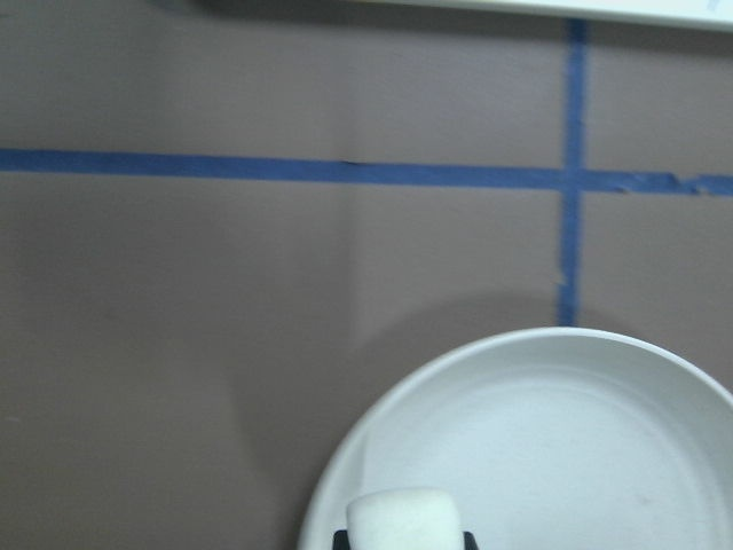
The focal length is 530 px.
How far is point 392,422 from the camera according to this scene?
22.0cm

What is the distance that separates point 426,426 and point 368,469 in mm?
30

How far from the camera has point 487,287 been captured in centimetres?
23.9

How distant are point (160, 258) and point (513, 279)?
15.6 cm

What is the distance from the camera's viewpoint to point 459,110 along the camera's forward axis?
0.241 metres

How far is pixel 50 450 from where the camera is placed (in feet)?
0.748

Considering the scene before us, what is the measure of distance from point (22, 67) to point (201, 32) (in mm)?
79

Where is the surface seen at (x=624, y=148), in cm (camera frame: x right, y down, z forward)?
(11.8, -5.9, 24.4)

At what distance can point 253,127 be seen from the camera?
0.236m

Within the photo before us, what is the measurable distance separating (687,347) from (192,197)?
0.233 m

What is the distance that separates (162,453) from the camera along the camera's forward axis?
9.05 inches

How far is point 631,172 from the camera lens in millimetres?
244

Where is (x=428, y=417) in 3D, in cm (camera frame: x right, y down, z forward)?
(2.6, 5.9, 22.7)

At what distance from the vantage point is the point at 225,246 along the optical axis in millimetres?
234

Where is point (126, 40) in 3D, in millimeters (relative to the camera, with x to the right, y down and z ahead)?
(-106, -105, 235)

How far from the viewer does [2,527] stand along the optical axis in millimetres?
226

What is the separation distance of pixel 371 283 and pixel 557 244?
0.086 meters

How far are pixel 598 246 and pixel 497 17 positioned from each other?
0.114 m
